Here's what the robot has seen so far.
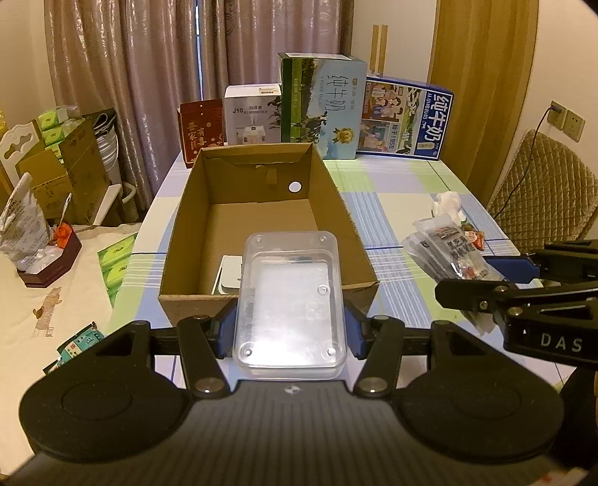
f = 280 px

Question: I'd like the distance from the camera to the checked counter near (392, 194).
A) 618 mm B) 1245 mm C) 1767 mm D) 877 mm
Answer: A) 618 mm

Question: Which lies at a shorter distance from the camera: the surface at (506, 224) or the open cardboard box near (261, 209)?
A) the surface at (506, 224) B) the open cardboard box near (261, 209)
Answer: B) the open cardboard box near (261, 209)

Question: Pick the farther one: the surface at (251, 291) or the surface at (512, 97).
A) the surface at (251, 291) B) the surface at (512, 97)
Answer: B) the surface at (512, 97)

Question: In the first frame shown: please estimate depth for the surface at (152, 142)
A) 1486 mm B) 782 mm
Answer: A) 1486 mm

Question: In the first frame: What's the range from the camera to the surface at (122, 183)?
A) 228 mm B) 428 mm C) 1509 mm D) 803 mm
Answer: C) 1509 mm

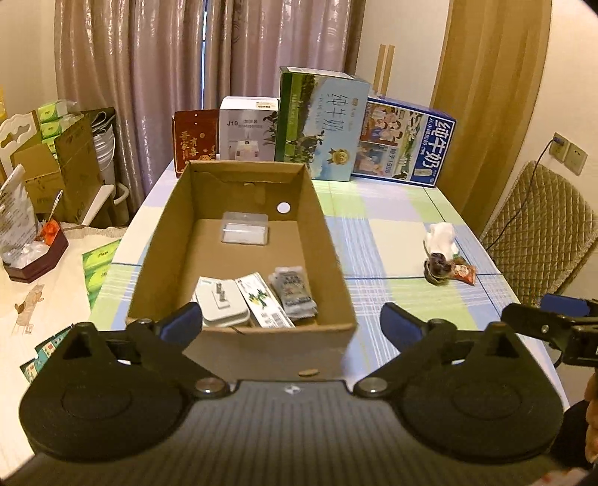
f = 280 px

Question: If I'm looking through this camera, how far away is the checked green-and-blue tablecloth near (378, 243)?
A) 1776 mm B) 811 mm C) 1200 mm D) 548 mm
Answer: D) 548 mm

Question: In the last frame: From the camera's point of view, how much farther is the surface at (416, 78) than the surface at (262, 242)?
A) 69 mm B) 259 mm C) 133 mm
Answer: B) 259 mm

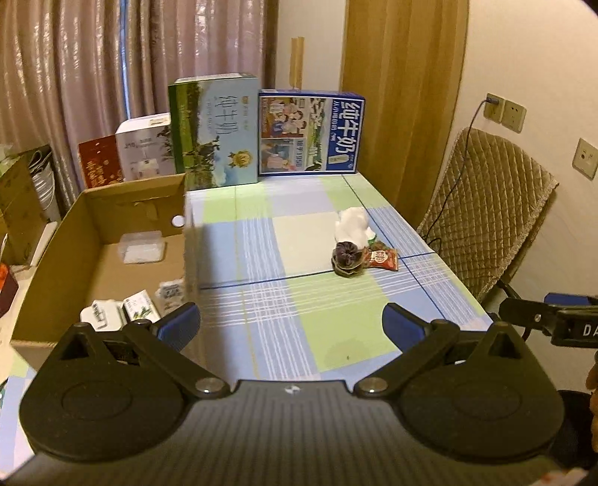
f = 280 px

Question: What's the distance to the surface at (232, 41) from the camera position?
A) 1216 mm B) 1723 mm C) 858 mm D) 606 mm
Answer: A) 1216 mm

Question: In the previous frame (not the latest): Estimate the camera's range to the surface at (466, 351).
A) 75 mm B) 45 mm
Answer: A) 75 mm

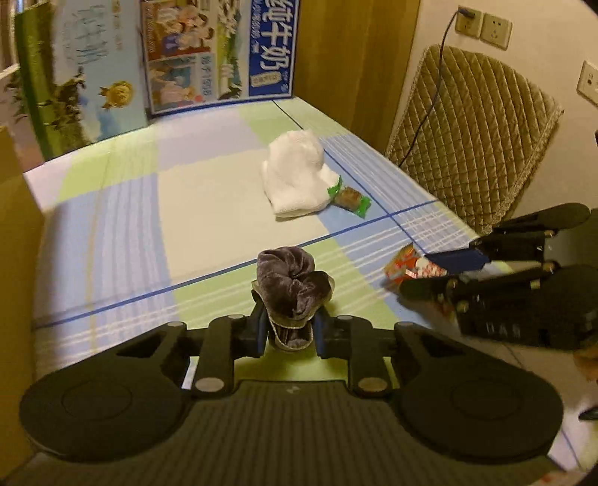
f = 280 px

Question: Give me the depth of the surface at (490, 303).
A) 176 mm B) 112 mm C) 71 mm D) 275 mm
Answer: B) 112 mm

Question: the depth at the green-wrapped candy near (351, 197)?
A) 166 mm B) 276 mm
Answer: B) 276 mm

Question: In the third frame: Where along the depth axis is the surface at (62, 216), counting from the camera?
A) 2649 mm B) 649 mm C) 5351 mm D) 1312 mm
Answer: D) 1312 mm

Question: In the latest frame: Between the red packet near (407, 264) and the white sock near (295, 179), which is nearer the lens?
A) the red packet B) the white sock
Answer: A) the red packet

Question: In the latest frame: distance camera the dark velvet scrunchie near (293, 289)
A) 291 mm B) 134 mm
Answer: B) 134 mm

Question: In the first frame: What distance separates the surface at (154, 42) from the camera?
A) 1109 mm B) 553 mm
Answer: A) 1109 mm

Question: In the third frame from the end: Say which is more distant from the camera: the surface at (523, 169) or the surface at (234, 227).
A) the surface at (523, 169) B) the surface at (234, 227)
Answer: A) the surface at (523, 169)

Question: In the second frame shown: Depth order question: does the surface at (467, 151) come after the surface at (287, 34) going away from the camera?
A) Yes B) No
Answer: B) No

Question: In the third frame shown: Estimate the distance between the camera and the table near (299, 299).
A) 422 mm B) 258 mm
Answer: A) 422 mm

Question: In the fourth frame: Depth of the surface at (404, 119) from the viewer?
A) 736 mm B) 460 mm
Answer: A) 736 mm

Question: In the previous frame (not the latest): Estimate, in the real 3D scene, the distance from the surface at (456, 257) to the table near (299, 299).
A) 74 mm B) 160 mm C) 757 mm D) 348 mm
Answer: C) 757 mm

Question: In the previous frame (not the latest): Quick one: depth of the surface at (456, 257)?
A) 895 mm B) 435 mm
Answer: A) 895 mm

